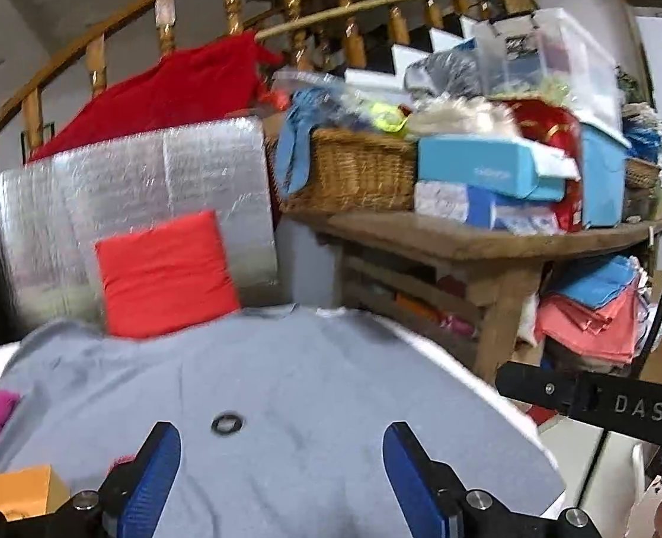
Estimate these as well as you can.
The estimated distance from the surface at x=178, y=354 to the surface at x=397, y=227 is 56.0 centimeters.
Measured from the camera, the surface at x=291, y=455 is 45.8 centimeters away.
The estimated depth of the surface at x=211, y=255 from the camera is 110.9 centimeters.
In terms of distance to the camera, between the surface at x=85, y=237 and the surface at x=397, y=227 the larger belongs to the surface at x=85, y=237.
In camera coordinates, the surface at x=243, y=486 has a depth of 39.6 centimeters.
